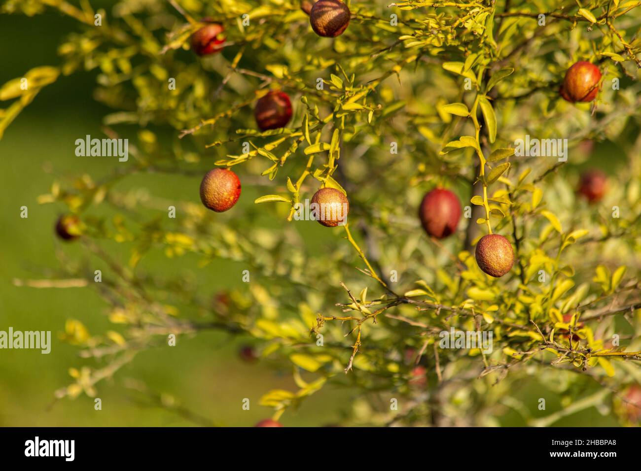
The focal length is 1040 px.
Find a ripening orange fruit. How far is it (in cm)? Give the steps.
Pixel: (220, 189)
Edge pixels: (213, 210), (227, 168)
Size in the image = √((227 - 213)² + (210 - 168)²) = 44 px
Actual size ≈ 2.6 cm
Depth = focal length · actual size / size in the image = 1040 · 2.6 / 44 = 61.5 cm
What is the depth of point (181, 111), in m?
0.796
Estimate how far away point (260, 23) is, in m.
0.684
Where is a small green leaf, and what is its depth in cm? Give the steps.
Pixel: (488, 117)
Edge pixels: (483, 96), (494, 140)
Size in the image = √((494 - 483)² + (140 - 96)²) = 45 px
Actual size ≈ 2.7 cm
Depth = focal length · actual size / size in the image = 1040 · 2.7 / 45 = 62.4 cm
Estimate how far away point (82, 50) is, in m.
0.788
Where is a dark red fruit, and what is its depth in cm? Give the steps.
Pixel: (440, 213)
Edge pixels: (439, 238), (441, 188)
Size in the image = √((441 - 439)² + (238 - 188)²) = 50 px
Actual size ≈ 3.5 cm
Depth = focal length · actual size / size in the image = 1040 · 3.5 / 50 = 72.8 cm
